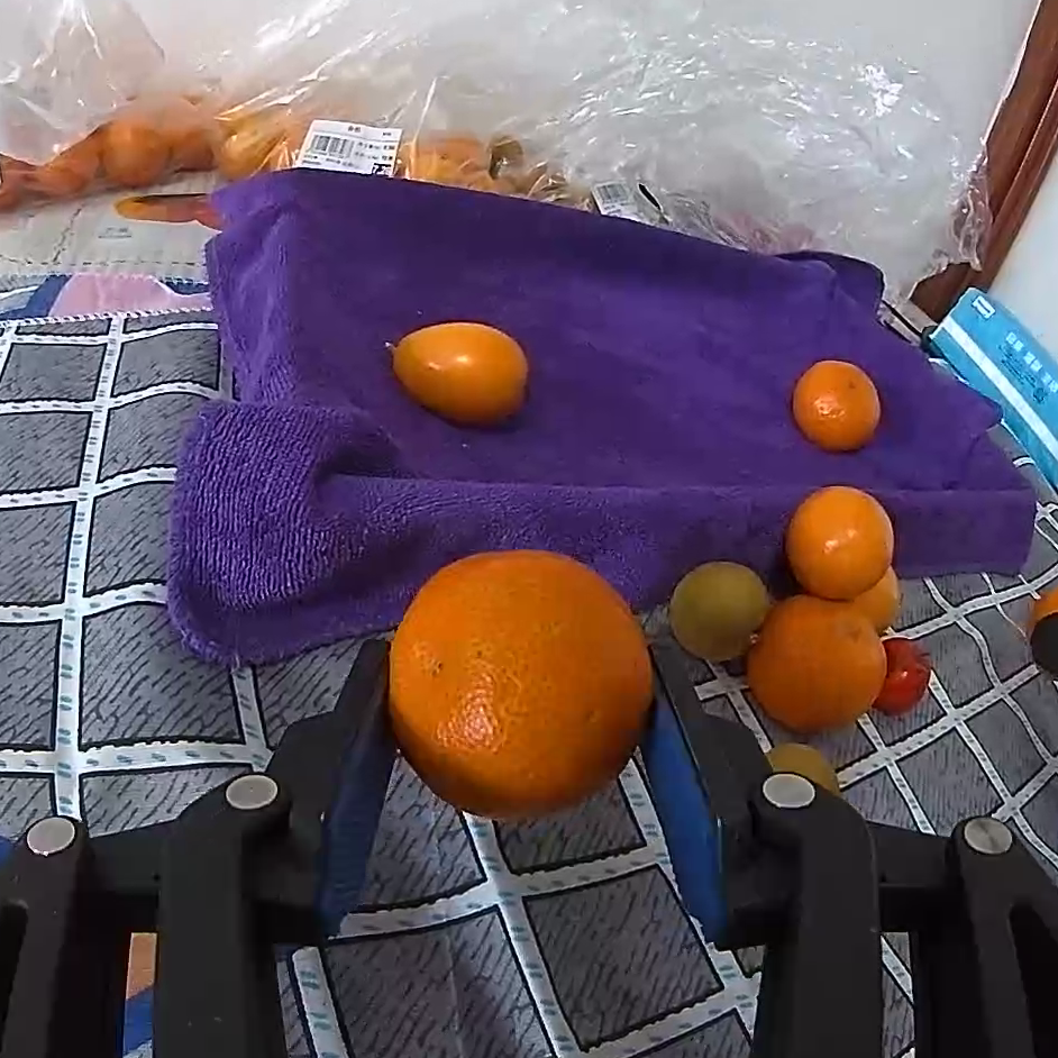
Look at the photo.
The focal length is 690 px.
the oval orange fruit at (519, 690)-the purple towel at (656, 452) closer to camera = oval orange fruit
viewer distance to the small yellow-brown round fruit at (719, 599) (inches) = 6.8
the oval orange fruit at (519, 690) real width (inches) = 1.5
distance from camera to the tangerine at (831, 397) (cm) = 27.7
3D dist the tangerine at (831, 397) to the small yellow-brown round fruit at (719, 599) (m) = 0.150
